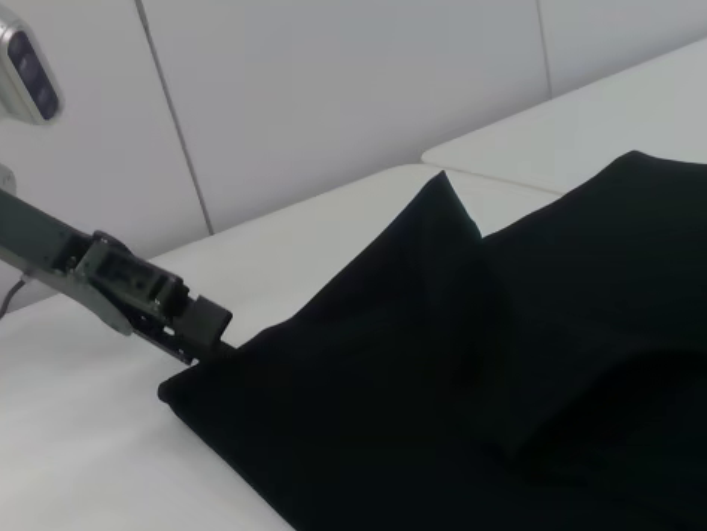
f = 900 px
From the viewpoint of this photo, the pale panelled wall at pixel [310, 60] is 82.2 cm away.
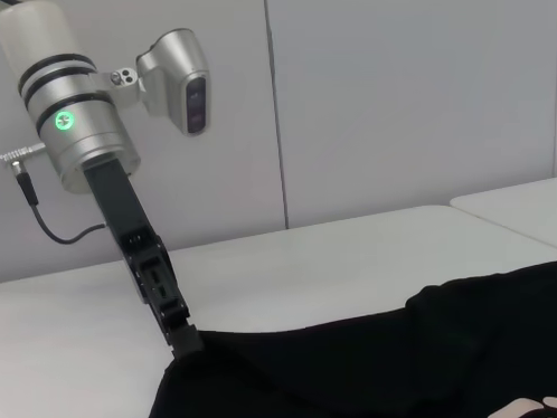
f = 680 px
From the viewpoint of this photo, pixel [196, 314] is 59.4 cm away.
